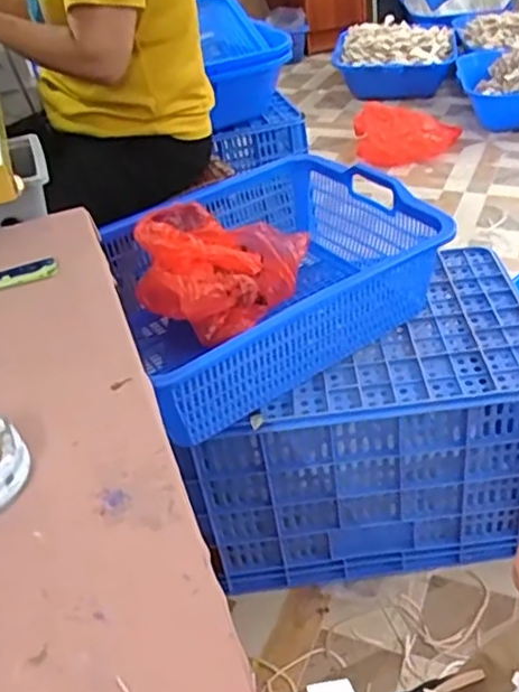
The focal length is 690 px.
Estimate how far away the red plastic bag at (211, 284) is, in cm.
106.1
